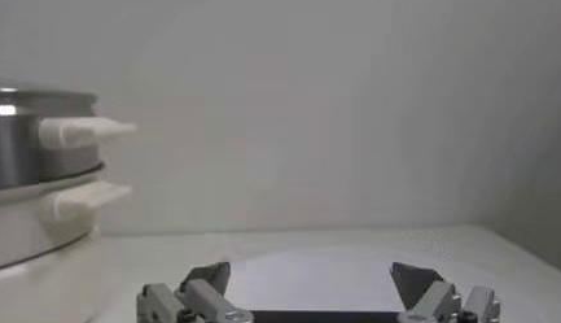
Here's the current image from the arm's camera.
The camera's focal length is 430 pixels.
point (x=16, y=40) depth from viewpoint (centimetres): 67.6
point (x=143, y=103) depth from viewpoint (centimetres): 68.6
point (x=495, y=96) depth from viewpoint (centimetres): 68.4
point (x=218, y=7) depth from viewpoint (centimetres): 66.4
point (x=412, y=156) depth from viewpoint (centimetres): 69.7
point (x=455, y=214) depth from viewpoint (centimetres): 71.2
